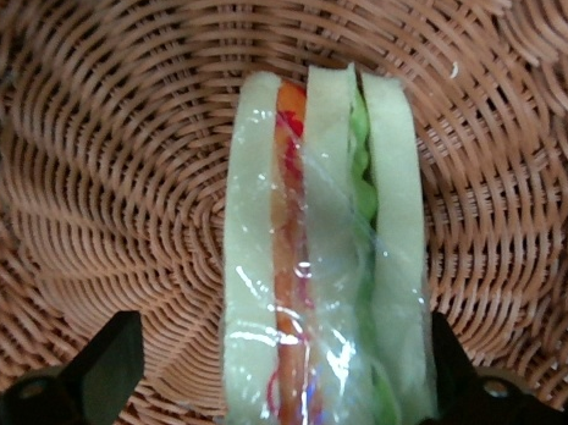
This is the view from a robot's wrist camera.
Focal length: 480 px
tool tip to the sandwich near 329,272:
6 cm
